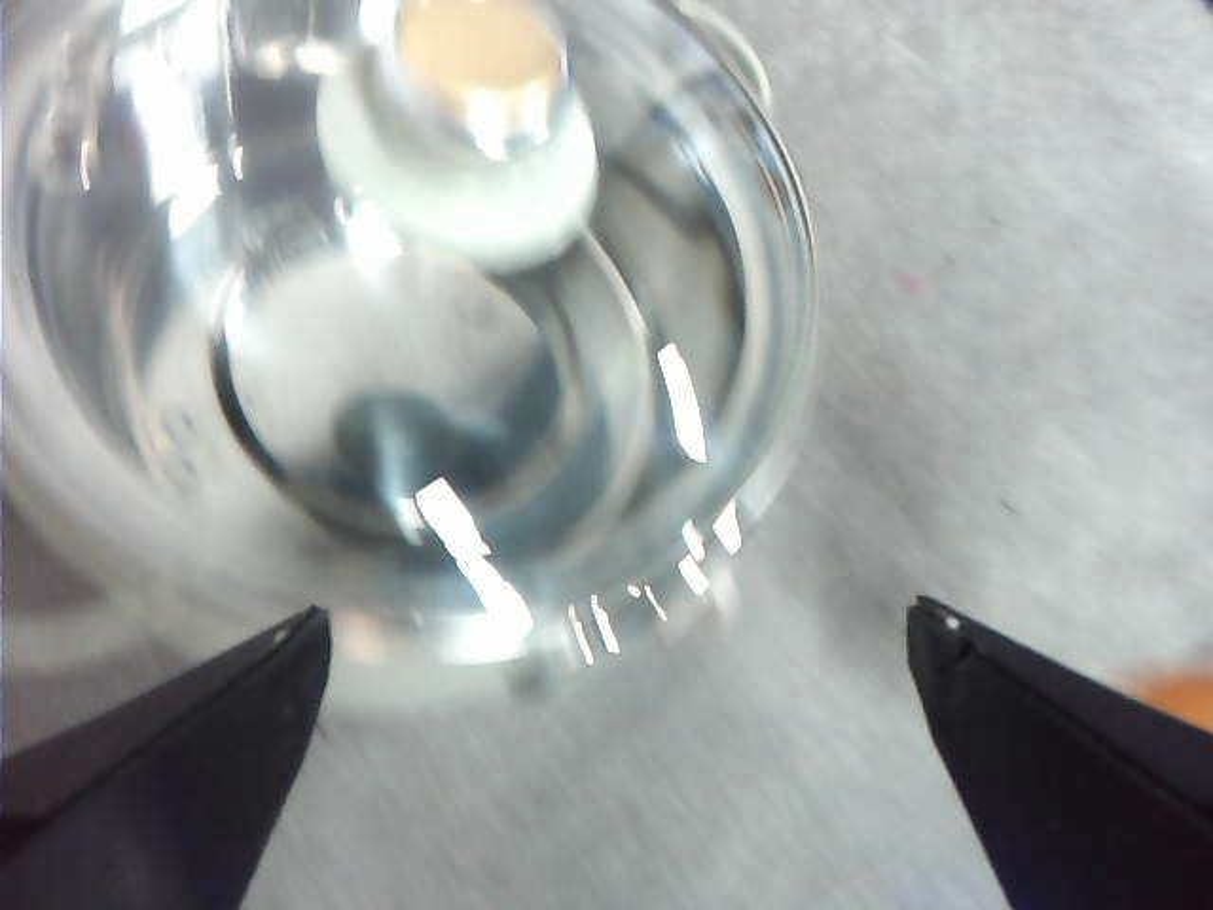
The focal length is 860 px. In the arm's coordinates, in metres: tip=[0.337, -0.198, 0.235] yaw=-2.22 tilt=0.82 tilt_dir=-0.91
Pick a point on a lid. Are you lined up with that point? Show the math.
Lid: at (721, 285)
Where the gripper would land if it went straight down: (464, 761)
Gap right in the image ≈ 0.070 m
Gap up in the image ≈ 0.155 m
Image right, in the arm's axes = (cos(yaw), sin(yaw)) = (cos(-2.22), sin(-2.22)) = (-0.605, -0.797)
Image up, in the arm's axes = (-sin(yaw), cos(yaw)) = (0.797, -0.605)
Move = gap right × image right + gap up × image up = 0.070 × (-0.605, -0.797) + 0.155 × (0.797, -0.605) = (0.081, -0.150) m
Goal = tip + move = (0.337, -0.198) + (0.081, -0.150) = (0.418, -0.348) m
Distance to move = √(0.081² + (-0.150)²) = 0.170 m
Lined up (within 0.02 m)? 0.170 ≥ 0.02, so no
